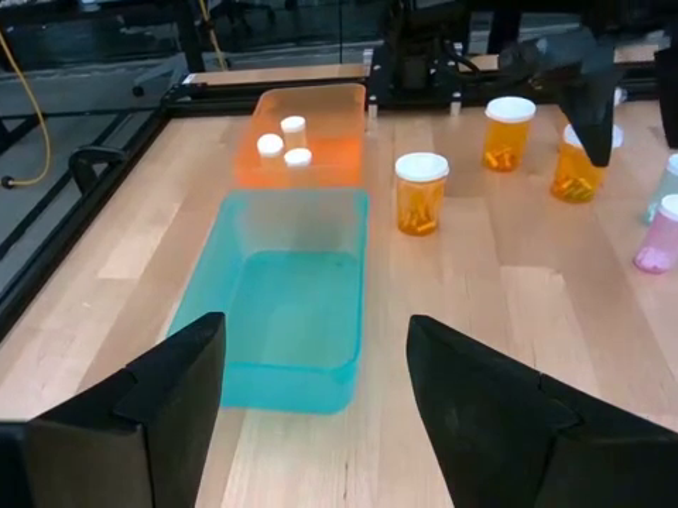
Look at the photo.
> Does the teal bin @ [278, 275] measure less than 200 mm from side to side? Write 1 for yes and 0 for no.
1
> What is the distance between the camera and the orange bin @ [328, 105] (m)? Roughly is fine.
0.55 m.
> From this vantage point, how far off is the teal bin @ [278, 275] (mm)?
422 mm.
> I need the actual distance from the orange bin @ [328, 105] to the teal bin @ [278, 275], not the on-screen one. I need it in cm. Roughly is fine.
24 cm.
